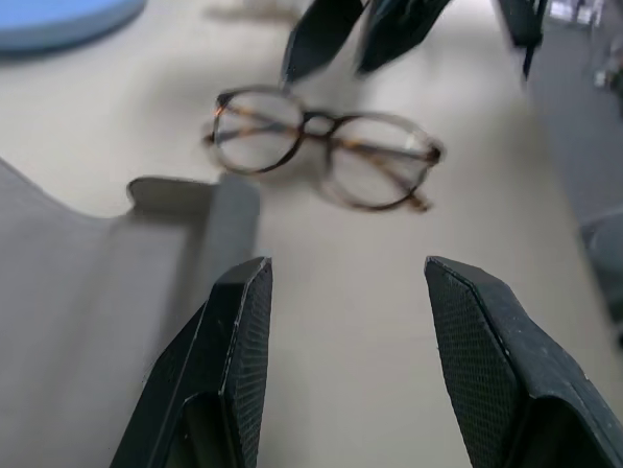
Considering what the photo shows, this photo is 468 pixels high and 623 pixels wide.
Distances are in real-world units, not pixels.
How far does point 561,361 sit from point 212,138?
7.76 inches

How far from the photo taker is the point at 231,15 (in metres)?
0.32

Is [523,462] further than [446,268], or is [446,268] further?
[446,268]

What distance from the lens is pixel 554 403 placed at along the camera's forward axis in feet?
0.19

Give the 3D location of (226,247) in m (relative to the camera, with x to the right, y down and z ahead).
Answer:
(-0.032, 0.005, 0.156)

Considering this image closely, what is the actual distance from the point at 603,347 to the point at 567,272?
34mm

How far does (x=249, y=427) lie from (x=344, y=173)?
0.504ft

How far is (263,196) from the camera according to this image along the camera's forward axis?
0.20 metres

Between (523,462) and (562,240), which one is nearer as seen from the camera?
(523,462)

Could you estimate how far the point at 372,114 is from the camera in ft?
0.78

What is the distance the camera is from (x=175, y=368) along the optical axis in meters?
0.07

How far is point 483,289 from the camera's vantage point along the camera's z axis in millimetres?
76

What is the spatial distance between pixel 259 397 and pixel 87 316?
0.349ft

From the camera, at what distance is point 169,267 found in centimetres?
16.8

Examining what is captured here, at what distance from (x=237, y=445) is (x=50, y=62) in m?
0.30

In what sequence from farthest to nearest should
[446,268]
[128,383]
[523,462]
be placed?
[128,383] > [446,268] > [523,462]

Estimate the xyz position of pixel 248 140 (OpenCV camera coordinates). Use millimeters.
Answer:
(-33, -50, 221)

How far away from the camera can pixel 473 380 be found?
74 mm

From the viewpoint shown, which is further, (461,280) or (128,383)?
(128,383)

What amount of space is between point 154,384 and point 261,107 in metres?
0.20

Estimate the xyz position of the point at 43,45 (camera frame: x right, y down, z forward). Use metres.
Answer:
(-0.178, -0.126, 0.271)

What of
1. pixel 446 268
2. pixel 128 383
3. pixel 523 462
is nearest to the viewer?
pixel 523 462

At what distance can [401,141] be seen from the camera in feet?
0.73
